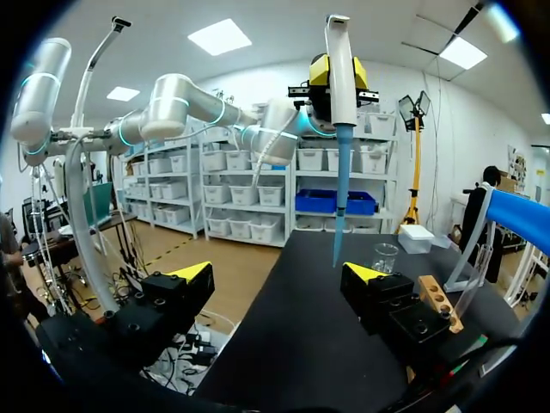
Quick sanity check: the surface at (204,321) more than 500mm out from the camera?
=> yes
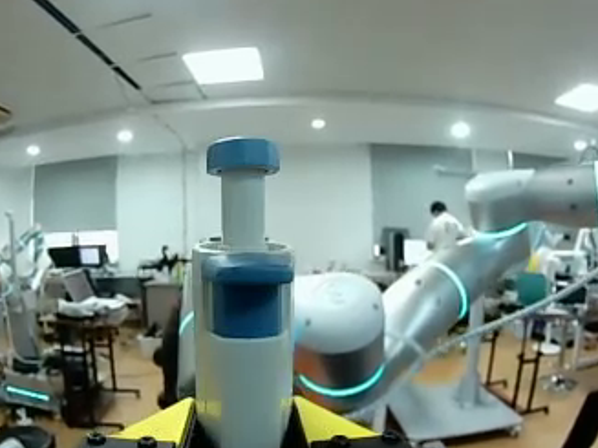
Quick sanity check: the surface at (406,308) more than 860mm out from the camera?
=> no
